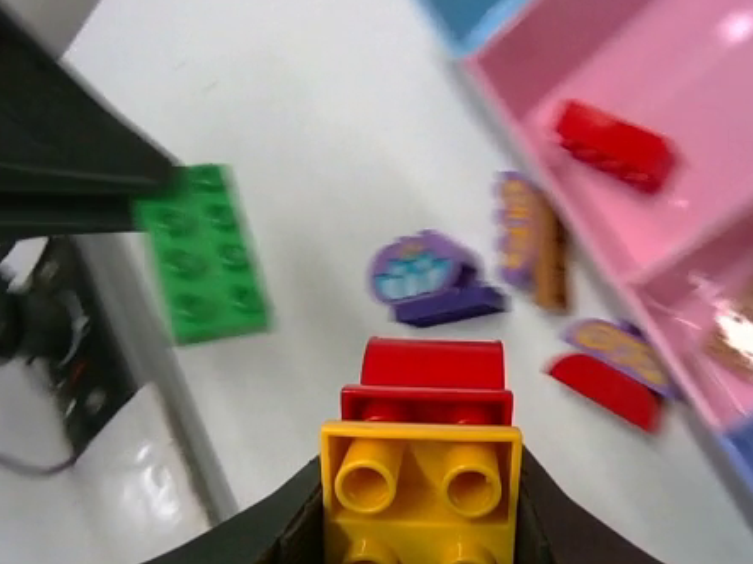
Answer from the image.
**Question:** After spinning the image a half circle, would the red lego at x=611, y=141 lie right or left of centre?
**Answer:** left

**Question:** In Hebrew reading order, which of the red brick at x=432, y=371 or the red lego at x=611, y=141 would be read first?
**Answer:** the red lego

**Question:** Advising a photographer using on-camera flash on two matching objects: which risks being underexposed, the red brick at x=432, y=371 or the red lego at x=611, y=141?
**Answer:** the red lego

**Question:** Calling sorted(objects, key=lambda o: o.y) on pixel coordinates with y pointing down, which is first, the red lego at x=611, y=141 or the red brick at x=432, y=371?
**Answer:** the red lego

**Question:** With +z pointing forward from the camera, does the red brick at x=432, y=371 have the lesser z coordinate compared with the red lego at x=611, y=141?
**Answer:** yes

